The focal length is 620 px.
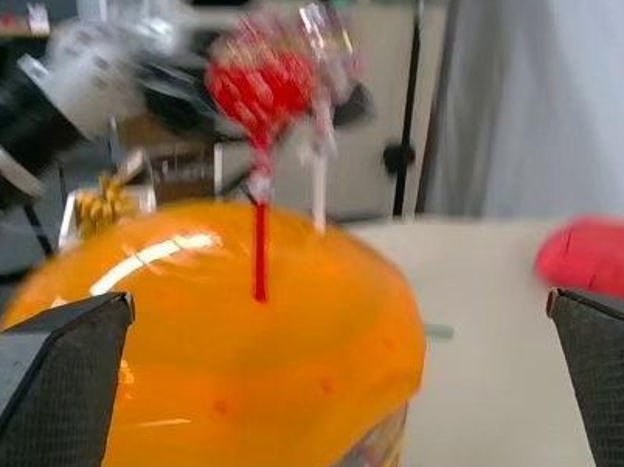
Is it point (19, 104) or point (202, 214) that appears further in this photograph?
point (19, 104)

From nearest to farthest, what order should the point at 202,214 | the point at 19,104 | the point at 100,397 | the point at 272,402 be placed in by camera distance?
the point at 100,397
the point at 272,402
the point at 202,214
the point at 19,104

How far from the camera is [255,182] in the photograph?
6.79 inches

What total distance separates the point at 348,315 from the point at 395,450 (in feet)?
0.19

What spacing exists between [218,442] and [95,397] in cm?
8.8

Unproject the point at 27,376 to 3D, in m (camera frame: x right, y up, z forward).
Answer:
(-0.032, -0.016, 0.067)

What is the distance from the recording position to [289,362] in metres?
0.17

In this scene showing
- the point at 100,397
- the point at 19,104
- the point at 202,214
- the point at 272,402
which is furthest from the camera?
the point at 19,104

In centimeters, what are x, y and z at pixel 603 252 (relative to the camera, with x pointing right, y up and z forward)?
(30.5, -2.0, 63.4)

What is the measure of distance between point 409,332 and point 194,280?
0.07 meters

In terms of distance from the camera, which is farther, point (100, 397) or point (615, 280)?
point (615, 280)

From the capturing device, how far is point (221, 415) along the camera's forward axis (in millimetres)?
165

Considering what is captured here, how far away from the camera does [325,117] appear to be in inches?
7.00

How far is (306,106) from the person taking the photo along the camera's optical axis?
0.17 metres

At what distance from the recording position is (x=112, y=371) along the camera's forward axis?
0.09m

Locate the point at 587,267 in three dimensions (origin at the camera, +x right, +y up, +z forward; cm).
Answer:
(27.9, -3.5, 61.3)

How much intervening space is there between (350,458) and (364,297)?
0.05 meters

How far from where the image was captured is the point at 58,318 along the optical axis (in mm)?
82

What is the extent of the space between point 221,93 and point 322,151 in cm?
3.6

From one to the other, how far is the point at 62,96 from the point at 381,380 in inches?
10.94

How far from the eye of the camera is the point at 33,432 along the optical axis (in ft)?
0.21

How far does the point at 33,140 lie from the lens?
0.37m

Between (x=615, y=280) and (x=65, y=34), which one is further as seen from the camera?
(x=615, y=280)
